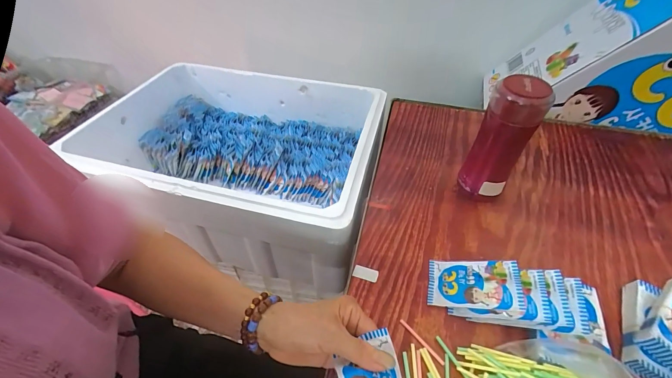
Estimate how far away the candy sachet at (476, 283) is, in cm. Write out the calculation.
Endpoints: (427, 286), (522, 288)
Real size: about 11.7 cm
Apparent size = sqrt((522 - 427)^2 + (288 - 286)^2) = 95 px
Focal length: about 310 px
Distance from the camera = focal length * real size / apparent size = 310 * 11.7 / 95 = 38.2 cm
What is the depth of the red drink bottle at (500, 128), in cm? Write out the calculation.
Endpoints: (534, 76), (467, 192)
Real size: about 19.2 cm
Apparent size = sqrt((534 - 467)^2 + (192 - 76)^2) = 134 px
Distance from the camera = focal length * real size / apparent size = 310 * 19.2 / 134 = 44.4 cm
